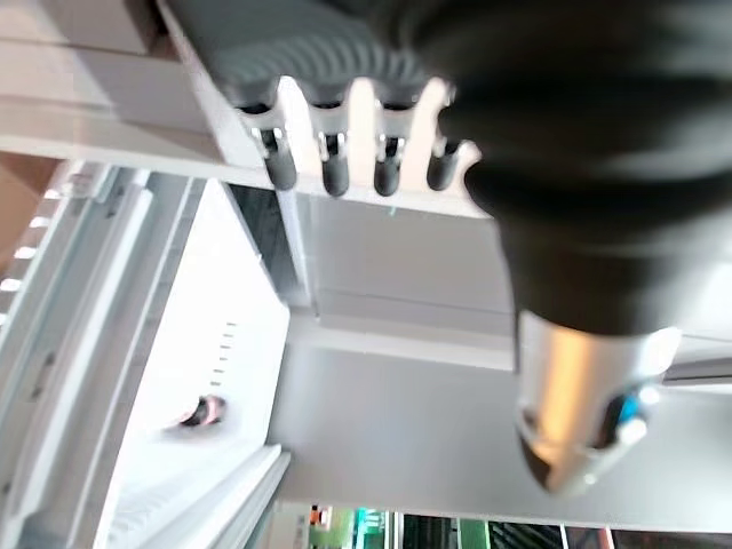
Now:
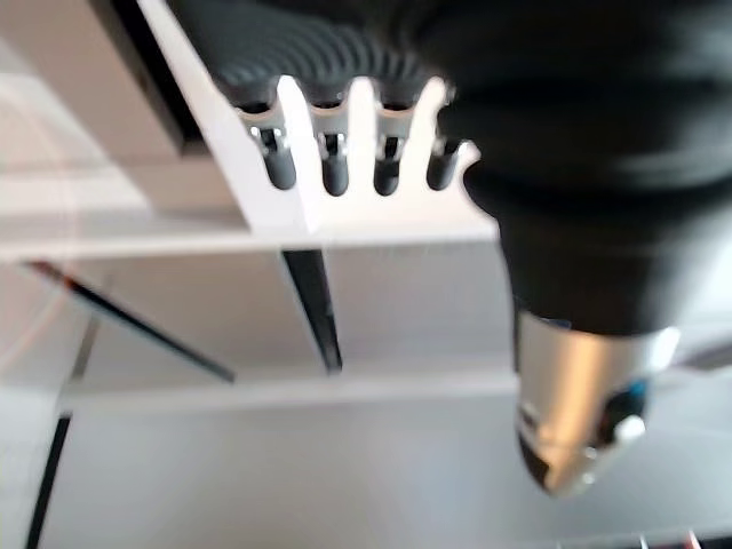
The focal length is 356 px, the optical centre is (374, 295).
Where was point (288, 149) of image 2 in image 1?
on the gripper
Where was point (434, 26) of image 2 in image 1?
on the gripper
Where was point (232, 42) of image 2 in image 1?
on the gripper
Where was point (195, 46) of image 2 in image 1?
on the gripper
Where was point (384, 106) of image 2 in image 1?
on the gripper
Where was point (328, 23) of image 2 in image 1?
on the gripper
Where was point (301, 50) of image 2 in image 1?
on the gripper
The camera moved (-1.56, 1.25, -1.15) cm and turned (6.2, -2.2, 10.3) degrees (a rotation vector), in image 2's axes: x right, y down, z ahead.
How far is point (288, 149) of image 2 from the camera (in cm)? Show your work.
Same point in image 1: it moves with the camera, so can't triangulate
Estimated depth ≈ 14.2 cm
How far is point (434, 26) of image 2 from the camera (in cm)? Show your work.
Same point in image 1: it moves with the camera, so can't triangulate
Estimated depth ≈ 5.7 cm
